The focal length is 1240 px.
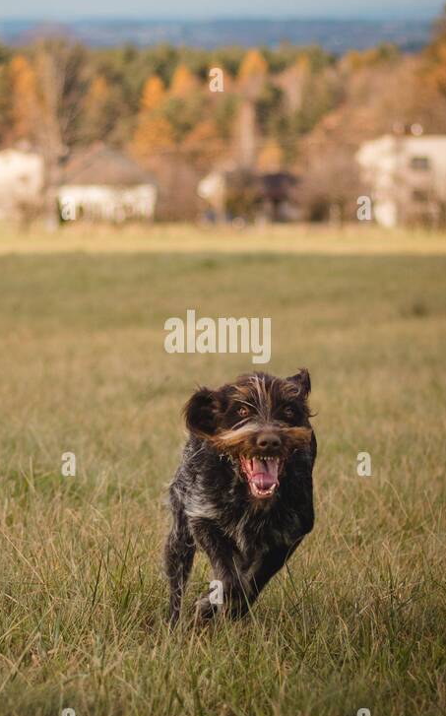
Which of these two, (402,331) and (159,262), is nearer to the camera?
(402,331)

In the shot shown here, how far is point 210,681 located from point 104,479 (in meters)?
3.80

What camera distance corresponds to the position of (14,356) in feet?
60.3

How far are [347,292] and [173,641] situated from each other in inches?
980

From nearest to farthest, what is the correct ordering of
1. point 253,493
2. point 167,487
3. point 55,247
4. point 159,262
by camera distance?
point 253,493, point 167,487, point 159,262, point 55,247

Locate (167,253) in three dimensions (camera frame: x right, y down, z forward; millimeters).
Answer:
(-1893, -3581, 42761)

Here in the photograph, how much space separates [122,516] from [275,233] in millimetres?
57194

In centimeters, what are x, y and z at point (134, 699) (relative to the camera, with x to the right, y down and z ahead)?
(-34, 133, 481)

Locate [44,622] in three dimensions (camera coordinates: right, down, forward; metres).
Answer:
(-0.83, 1.23, 5.76)

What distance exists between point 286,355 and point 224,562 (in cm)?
1320

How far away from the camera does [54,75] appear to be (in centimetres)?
7751

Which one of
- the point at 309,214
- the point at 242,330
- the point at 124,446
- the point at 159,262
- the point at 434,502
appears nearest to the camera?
the point at 434,502

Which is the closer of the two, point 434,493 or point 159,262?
point 434,493

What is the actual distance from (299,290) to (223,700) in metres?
25.3

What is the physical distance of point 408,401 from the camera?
45.1 ft

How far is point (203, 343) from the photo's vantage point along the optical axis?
809 inches

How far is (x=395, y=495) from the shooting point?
8527mm

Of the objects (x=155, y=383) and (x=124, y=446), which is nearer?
(x=124, y=446)

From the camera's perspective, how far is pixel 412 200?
69363 millimetres

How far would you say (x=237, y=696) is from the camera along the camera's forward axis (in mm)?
4970

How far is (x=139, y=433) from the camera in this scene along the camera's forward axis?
11064mm

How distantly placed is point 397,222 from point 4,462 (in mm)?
66019

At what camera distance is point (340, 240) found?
54763 mm
